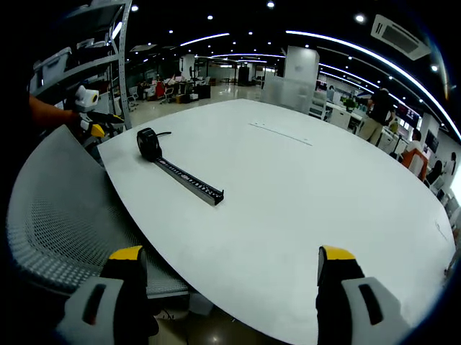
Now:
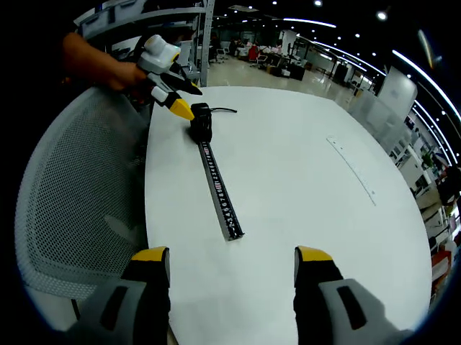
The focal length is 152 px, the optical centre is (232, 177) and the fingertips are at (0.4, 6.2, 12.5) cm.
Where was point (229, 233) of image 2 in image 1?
[213, 198]
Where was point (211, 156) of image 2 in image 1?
[168, 163]
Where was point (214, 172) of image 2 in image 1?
[176, 171]
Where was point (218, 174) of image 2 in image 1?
[180, 170]
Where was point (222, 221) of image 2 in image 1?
[201, 194]
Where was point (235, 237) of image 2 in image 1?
[219, 199]
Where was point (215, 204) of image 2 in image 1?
[189, 188]
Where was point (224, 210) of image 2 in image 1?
[199, 187]
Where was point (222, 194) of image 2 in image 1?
[191, 179]
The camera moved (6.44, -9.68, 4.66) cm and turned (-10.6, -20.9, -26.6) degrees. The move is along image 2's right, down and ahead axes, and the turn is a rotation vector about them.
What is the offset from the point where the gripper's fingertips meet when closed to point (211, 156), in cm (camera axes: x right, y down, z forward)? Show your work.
In image 1: (168, 163)
Lens distortion: too large to triangulate
Depth ≈ 32.9 cm
Right of the camera ≈ -4.7 cm
Down from the camera ≈ -4.6 cm
From the fingertips = (right, down, depth) - fingertips = (-4.7, -4.6, 32.9) - (0.4, 6.2, 12.5) = (-5.1, -10.8, 20.4) cm
Between the fingers? no
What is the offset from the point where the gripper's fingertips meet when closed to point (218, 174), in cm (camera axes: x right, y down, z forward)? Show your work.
In image 1: (180, 170)
Lens distortion: small
With the camera's turn undone = (180, 170) rotated by (10.6, 20.9, 26.6) degrees = (250, 133)
Shift in y = 133 - 174 = -41 px
Pixels from centre = 133 - 177 = -44 px
Depth = (focal length * move down - pixels from centre * move ahead) / shift = (152 * (-9.68) - (-44) * 4.66) / (-41) = (-1471.36 - (-205.04)) / (-41) = -1266.32 / (-41) = 30.9 cm
Right of the camera = (x - centre x) * depth / focal length = (218 - 232) * 30.9 / 152 = -2.8 cm
Down from the camera = (y - centre y) * depth / focal length = (174 - 177) * 30.9 / 152 = -0.6 cm
From the fingertips = (right, down, depth) - fingertips = (-2.8, -0.6, 30.9) - (0.4, 6.2, 12.5) = (-3.2, -6.8, 18.4) cm
Between the fingers? no
